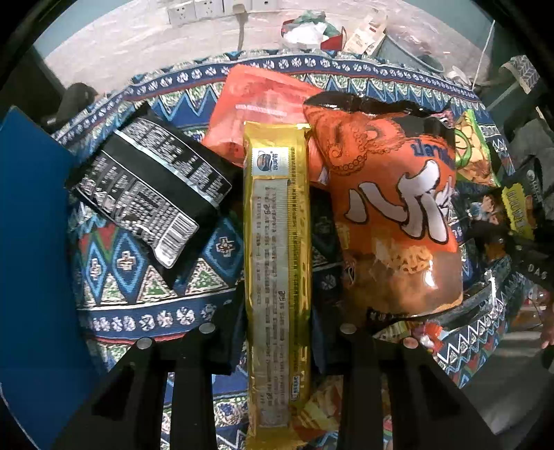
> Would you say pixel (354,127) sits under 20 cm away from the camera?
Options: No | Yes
Yes
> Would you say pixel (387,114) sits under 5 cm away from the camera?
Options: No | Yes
No
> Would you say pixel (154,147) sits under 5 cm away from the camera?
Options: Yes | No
No
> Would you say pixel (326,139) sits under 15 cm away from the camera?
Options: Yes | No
Yes
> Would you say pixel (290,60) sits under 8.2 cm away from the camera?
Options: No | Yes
No
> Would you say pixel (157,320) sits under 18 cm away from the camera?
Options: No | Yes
Yes
